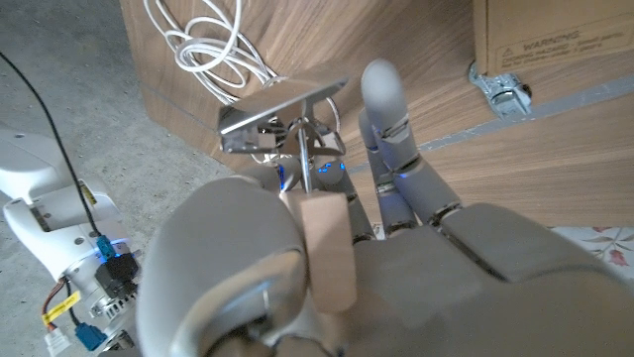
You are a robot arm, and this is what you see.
Can you tell me whether the point at x=390, y=42 or the point at x=505, y=33 is closer to the camera?
point at x=505, y=33
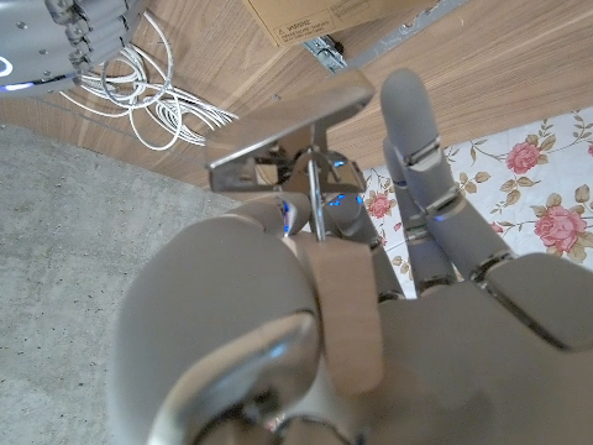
Can you tell me whether the point at x=541, y=241 or the point at x=255, y=101 is closer to the camera?
point at x=541, y=241
